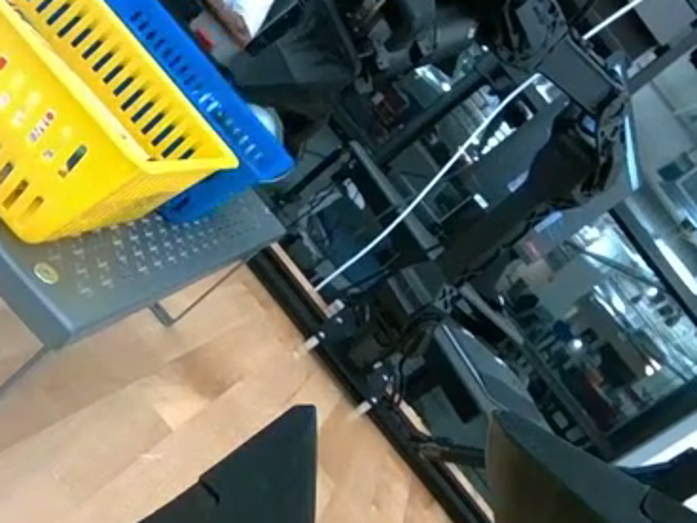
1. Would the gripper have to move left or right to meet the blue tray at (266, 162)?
Left
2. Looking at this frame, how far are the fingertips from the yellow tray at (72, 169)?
0.146 m
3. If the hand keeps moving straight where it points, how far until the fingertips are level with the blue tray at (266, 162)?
0.242 m
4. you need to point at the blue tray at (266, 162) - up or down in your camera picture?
Up
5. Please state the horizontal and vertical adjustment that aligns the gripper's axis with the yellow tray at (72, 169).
Left by 0.096 m, up by 0.036 m
